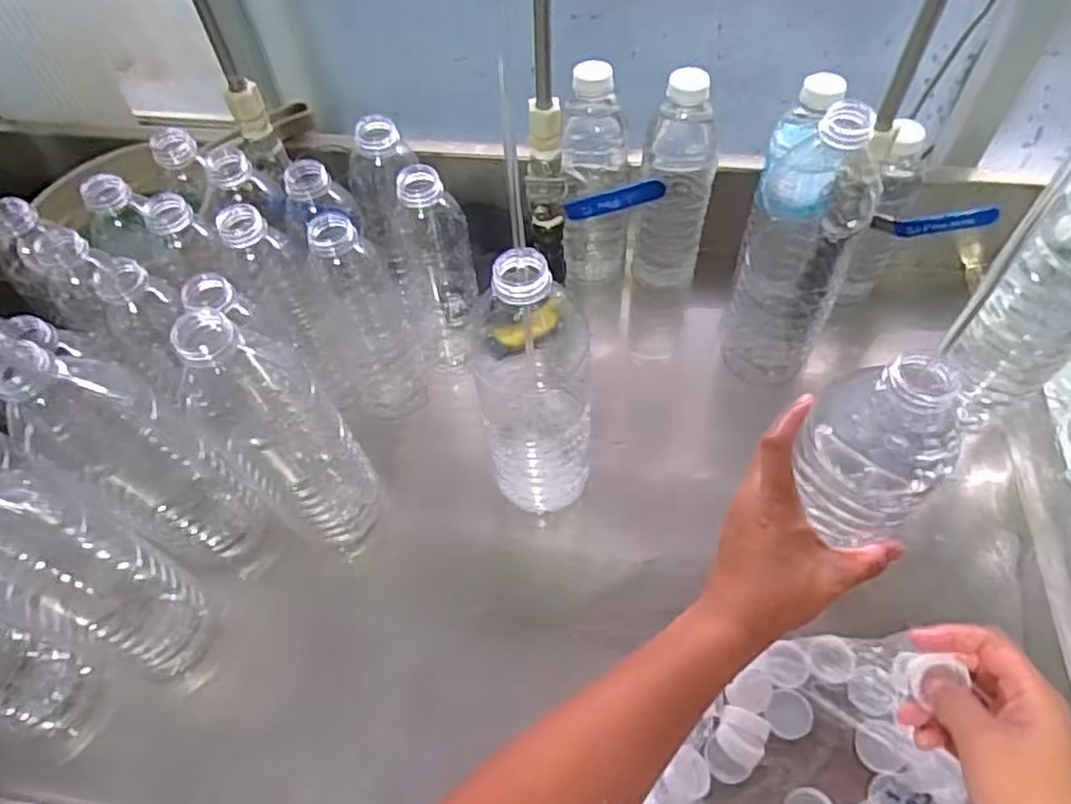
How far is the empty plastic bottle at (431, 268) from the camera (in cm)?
58.6
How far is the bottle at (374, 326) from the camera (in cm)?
57.1
